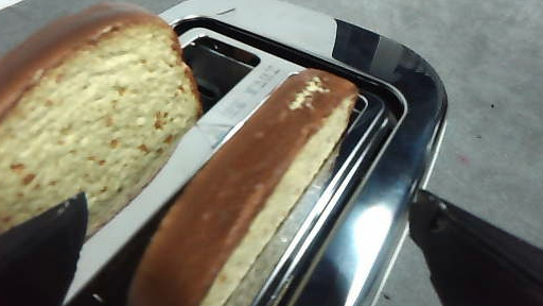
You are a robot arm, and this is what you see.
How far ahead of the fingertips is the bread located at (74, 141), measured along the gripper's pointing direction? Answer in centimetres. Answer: 3.6 cm
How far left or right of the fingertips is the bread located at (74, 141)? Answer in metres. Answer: Left by 0.060 m
